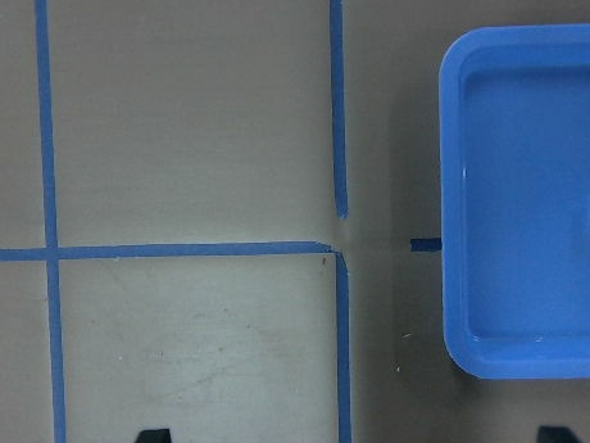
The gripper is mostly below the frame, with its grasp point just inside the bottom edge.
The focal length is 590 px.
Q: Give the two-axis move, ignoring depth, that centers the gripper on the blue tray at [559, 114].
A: Shift it 18 cm to the right and 11 cm up.
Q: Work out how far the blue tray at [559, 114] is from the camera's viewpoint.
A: 47 cm, roughly.
